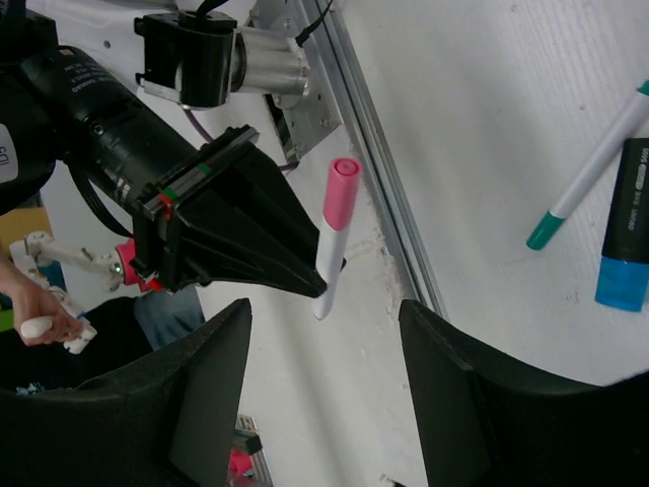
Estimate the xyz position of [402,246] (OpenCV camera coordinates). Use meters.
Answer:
(0.072, 0.000, 0.398)

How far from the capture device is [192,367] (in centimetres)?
8.5

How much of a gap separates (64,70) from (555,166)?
312 millimetres

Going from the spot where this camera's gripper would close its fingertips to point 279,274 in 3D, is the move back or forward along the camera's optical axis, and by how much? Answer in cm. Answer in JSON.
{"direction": "forward", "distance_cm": 5.2}

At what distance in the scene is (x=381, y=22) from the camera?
36.0 centimetres

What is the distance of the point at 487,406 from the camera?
0.07 meters

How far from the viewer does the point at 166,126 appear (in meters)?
0.23

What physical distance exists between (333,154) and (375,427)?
12.96 inches

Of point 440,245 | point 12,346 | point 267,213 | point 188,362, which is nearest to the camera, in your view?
point 188,362

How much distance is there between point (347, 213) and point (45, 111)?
18.0 cm

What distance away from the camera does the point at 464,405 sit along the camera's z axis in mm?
80

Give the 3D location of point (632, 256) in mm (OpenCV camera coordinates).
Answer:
(182, 6, 237)

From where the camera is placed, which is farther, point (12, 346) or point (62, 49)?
point (12, 346)

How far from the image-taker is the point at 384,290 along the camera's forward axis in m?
0.42

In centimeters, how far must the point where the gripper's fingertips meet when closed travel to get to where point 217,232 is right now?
7.2

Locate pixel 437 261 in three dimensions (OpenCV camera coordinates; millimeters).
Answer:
(100, 14, 369)

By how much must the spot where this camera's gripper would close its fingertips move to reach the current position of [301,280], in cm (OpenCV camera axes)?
(-1.2, -0.7, 4.7)

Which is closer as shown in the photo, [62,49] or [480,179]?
[62,49]

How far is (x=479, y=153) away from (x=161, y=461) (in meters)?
0.31

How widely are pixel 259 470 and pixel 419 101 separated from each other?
2.609 ft

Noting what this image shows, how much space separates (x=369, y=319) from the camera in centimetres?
45.1

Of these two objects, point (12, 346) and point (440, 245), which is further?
point (12, 346)

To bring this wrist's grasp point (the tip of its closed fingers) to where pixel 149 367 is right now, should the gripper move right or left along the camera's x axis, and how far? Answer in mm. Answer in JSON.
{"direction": "left", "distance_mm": 36}

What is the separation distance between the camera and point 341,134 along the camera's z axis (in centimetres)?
42.6

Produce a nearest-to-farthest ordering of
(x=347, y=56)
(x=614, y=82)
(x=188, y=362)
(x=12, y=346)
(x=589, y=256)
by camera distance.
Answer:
(x=188, y=362) → (x=614, y=82) → (x=589, y=256) → (x=347, y=56) → (x=12, y=346)

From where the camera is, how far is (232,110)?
23.41 inches

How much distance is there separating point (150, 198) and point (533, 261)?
266mm
